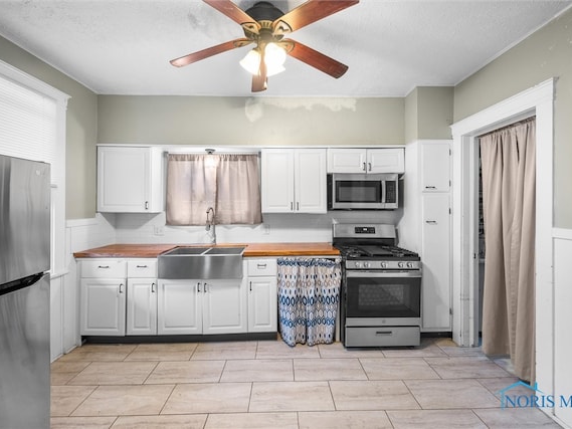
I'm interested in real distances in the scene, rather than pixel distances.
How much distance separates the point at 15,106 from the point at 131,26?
1.13m

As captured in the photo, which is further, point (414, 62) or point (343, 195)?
point (343, 195)

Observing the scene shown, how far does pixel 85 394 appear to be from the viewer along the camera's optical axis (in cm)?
227

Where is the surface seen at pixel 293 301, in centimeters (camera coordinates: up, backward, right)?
(-84, -302, 7)

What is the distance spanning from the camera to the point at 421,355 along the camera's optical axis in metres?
2.86

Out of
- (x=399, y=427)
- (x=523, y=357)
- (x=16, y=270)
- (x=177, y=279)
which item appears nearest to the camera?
(x=16, y=270)

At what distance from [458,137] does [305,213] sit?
1.73 metres

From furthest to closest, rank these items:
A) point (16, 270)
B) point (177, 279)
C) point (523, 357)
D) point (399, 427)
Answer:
1. point (177, 279)
2. point (523, 357)
3. point (399, 427)
4. point (16, 270)

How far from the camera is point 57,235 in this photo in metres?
2.80

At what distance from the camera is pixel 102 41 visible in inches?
93.4

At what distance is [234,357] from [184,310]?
26.4 inches

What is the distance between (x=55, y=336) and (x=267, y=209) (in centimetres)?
225

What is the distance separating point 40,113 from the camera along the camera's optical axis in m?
2.65

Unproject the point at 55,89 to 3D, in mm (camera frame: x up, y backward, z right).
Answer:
(1081, -2734, -1995)

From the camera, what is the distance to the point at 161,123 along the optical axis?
3.49 metres

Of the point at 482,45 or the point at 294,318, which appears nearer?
the point at 482,45

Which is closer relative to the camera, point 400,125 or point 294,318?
point 294,318

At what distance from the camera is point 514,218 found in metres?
2.46

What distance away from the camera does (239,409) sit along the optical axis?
6.89 feet

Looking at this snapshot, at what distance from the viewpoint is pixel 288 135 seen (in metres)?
3.53

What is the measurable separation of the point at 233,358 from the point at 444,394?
169 centimetres

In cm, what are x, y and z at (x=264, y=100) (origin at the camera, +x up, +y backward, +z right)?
(126, -351, -23)

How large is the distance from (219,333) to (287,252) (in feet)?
3.37
